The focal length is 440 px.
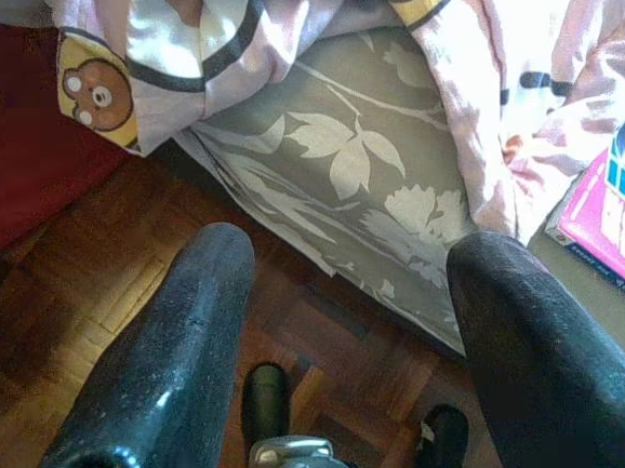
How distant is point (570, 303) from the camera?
0.225 feet

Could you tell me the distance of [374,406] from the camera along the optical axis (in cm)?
69.0

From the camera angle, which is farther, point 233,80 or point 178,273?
point 233,80

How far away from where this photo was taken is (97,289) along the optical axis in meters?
0.664

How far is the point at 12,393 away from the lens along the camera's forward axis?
62.7 centimetres

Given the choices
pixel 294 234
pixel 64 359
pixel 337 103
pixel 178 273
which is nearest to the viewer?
pixel 178 273

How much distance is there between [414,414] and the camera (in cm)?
69.4

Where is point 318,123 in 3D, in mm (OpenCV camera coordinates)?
(3, -78, 309)

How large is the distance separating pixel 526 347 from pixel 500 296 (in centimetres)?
1.1

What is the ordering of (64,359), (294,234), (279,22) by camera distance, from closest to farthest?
(279,22), (294,234), (64,359)

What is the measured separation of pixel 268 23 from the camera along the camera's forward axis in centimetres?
24.9

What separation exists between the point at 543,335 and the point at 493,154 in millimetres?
239

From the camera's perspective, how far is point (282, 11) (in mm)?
251

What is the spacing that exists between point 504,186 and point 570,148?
56 millimetres

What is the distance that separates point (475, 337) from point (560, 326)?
0.026 metres

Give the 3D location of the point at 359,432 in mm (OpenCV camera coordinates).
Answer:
(72, 309, 680)

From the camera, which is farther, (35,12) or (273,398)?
(273,398)

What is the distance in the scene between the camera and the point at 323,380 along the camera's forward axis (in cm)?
68.8

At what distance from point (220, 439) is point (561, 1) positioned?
12.93 inches

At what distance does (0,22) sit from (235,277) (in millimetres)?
397

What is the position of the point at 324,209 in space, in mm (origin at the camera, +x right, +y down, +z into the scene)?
(9, -21, 374)

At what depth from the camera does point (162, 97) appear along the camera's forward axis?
0.865 feet

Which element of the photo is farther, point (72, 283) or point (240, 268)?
point (72, 283)
